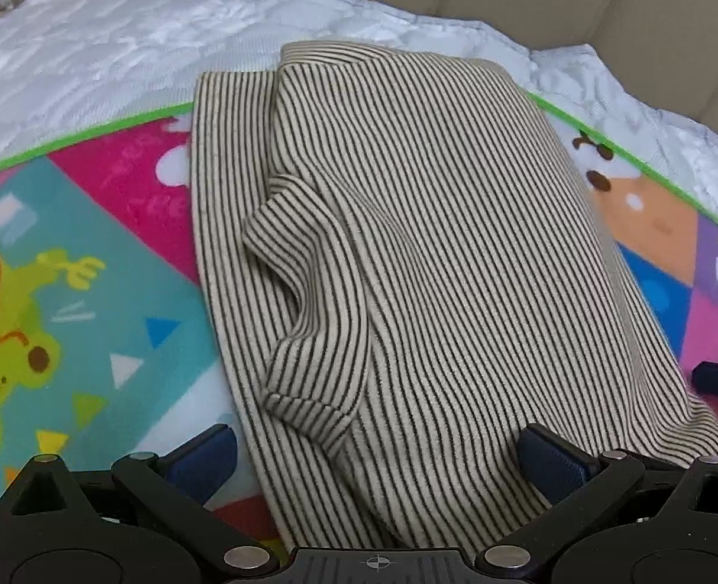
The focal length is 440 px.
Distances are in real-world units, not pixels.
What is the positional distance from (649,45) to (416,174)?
429 mm

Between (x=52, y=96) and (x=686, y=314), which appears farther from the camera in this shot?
(x=52, y=96)

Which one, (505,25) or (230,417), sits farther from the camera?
(505,25)

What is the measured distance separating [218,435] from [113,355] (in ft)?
0.228

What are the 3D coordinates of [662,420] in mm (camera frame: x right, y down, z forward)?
(137, 56, 160)

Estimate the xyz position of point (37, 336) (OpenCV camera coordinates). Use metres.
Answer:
(-0.139, 0.017, 0.154)

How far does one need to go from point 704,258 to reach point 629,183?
3.25 inches

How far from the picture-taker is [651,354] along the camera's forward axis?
0.175 meters

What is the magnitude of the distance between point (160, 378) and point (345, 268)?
82 millimetres

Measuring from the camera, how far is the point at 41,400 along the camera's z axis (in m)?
0.140

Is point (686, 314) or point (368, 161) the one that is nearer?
point (368, 161)

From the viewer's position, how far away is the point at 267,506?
0.448ft

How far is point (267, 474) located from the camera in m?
0.138

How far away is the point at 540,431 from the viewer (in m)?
0.123

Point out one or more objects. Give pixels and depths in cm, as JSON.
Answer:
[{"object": "white quilted bed", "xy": [78, 67], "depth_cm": 28.9}, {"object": "folded striped garment", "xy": [423, 261], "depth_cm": 17.4}]

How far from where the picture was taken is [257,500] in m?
0.138

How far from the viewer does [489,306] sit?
0.170 meters

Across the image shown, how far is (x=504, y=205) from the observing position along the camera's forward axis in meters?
0.191
